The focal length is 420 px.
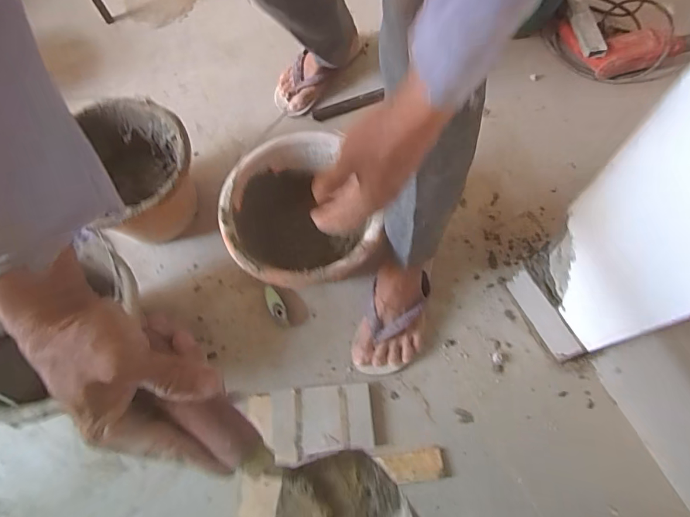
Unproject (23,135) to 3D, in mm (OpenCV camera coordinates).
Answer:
(-194, -74, 252)

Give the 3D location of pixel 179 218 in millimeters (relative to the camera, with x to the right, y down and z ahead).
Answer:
(-319, -77, 809)

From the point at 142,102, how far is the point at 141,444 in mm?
630

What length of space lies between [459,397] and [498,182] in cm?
41.4

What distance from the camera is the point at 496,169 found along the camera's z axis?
0.819 meters

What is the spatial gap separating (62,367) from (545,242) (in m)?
0.734

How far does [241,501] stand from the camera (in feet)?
2.011

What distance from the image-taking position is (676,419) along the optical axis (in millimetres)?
528

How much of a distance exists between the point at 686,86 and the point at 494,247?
469mm

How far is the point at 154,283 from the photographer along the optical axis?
2.478ft

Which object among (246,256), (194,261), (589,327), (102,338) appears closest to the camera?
(102,338)

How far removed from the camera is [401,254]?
0.603 m

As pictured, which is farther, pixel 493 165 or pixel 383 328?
pixel 493 165

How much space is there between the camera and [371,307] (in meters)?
0.679

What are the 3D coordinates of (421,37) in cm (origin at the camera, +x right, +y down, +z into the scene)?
(5.1, -14.7, 27.8)

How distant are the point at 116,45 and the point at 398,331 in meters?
0.963

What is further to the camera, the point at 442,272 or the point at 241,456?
the point at 442,272

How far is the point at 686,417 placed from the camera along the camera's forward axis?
20.01 inches

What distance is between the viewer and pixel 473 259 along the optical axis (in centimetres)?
74.5

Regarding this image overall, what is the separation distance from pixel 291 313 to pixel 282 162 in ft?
0.837

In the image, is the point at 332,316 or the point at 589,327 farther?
the point at 332,316

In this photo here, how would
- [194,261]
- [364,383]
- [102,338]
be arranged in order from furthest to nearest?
[194,261] > [364,383] > [102,338]

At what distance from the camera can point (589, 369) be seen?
665 millimetres
